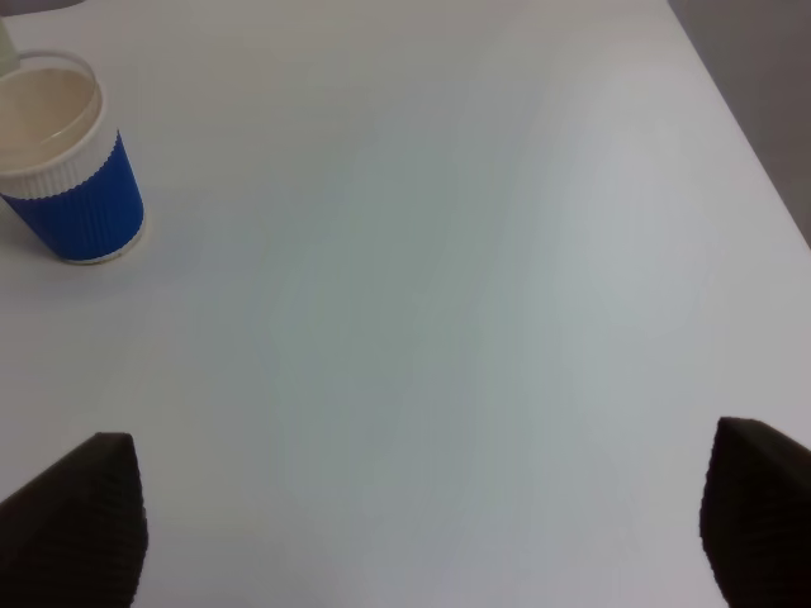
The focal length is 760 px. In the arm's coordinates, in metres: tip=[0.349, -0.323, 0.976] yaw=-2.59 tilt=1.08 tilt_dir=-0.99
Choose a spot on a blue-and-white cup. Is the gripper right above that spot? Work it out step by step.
Blue-and-white cup: pixel (63, 157)
Where the gripper would land: below the picture
Gap right in the picture ≈ -0.175 m
Gap up in the picture ≈ 0.243 m
Picture right, in the arm's axes = (cos(yaw), sin(yaw)) = (cos(-2.59), sin(-2.59)) = (-0.852, -0.524)
Picture up, in the arm's axes = (-sin(yaw), cos(yaw)) = (0.524, -0.852)
Move = gap right × picture right + gap up × picture up = -0.175 × (-0.852, -0.524) + 0.243 × (0.524, -0.852) = (0.276, -0.115) m
Goal = tip + move = (0.349, -0.323) + (0.276, -0.115) = (0.625, -0.438) m
Distance to move = √(0.276² + (-0.115)²) = 0.299 m
Lined up (within 0.02 m)? 0.299 ≥ 0.02, so no
